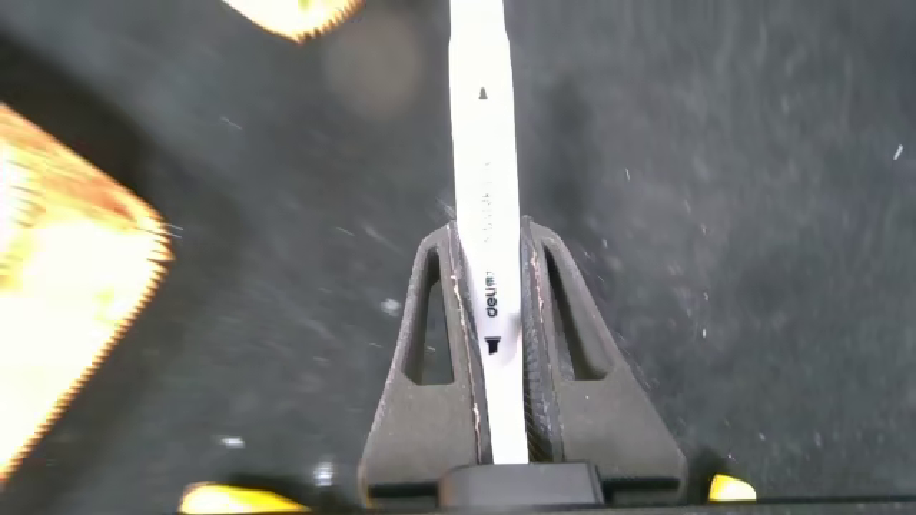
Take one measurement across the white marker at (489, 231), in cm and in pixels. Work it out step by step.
True span ≈ 1.4 cm
Opposite edges: (458, 233), (518, 230)
Span in the image = √((518 - 458)² + (233 - 230)²) = 60 px
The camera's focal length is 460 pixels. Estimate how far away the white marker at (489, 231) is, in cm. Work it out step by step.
Distance from the camera = focal length × true span / span in the image = 460 × 1.4 / 60 = 10.7 cm
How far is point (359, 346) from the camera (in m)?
0.176
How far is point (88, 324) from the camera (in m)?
0.164
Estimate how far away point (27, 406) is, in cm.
16.1
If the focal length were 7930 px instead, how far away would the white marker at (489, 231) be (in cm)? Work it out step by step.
Distance from the camera = focal length × true span / span in the image = 7930 × 1.4 / 60 = 185.0 cm
